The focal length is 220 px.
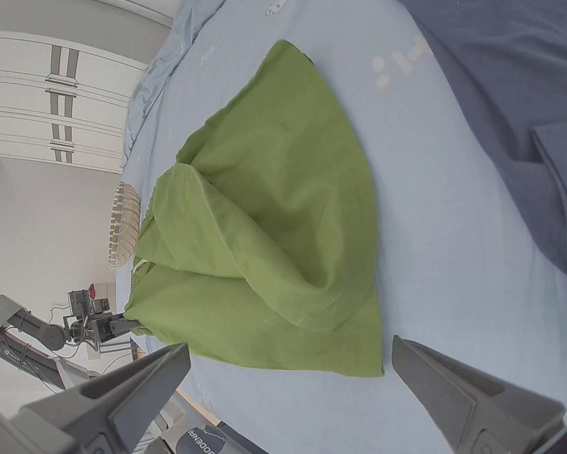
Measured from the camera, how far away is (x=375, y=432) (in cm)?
10.6

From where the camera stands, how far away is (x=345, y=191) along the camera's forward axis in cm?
13.5

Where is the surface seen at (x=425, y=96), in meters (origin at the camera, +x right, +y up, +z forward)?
(0.090, 0.084, 0.112)

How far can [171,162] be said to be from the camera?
0.431 metres

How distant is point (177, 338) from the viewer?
0.868 feet

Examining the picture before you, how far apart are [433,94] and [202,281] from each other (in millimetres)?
260

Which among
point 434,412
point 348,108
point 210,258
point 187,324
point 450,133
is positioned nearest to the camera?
point 434,412

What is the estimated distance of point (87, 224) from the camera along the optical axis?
236.6cm

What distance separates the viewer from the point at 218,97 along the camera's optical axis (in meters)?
0.312

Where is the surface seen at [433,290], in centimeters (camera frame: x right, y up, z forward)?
(8.3, -3.4, 10.2)

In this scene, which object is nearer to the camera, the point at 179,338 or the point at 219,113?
the point at 219,113

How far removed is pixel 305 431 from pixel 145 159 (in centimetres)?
80.7

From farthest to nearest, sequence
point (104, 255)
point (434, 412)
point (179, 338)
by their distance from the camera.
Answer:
point (104, 255) → point (179, 338) → point (434, 412)

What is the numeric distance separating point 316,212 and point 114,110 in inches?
75.54

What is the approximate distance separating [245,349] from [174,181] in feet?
0.704

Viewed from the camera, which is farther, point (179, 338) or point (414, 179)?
point (179, 338)

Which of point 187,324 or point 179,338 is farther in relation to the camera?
point 179,338

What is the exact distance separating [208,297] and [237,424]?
6.62 inches

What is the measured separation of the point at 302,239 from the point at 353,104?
0.108 meters

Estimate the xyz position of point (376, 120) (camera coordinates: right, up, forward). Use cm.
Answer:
(6.3, 7.4, 13.6)

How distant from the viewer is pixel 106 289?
2.447 metres

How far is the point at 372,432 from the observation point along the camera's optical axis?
0.108 meters

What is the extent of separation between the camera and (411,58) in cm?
11.8
